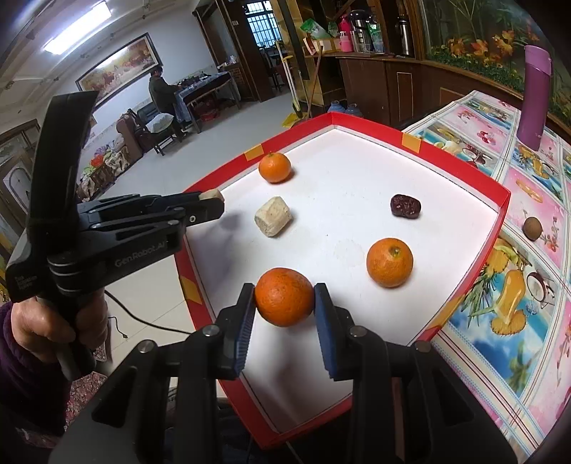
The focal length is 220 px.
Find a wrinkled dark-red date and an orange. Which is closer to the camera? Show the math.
Wrinkled dark-red date: at (403, 205), depth ≈ 15.3 cm
Orange: at (282, 292), depth ≈ 10.4 cm
Comparison: 10.4 < 15.3
Answer: orange
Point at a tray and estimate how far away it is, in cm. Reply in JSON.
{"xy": [349, 163], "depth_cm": 22.6}
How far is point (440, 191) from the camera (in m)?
0.167
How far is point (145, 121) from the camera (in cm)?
310.6
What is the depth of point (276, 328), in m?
0.137
